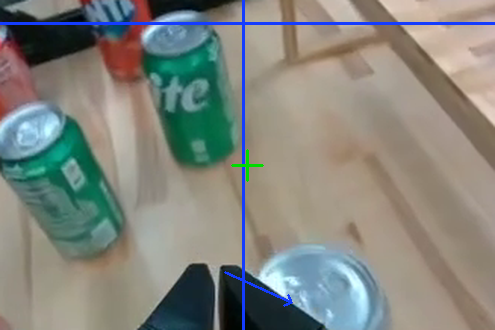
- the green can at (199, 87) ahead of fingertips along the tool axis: 11.1 in
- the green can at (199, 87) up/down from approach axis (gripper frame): 0.4 in up
